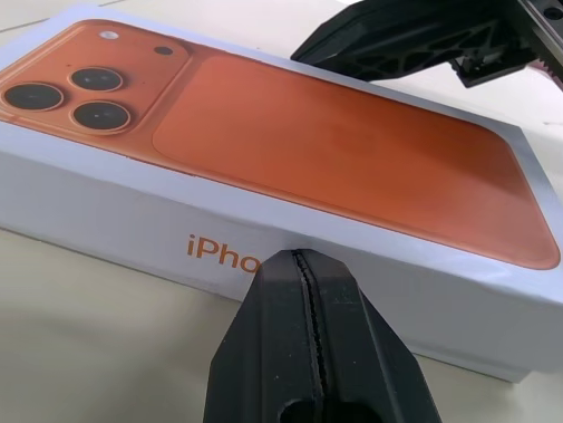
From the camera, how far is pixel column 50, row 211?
4 inches
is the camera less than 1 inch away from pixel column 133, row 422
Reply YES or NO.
NO
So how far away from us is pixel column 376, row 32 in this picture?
6 inches
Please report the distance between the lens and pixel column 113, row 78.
5 inches
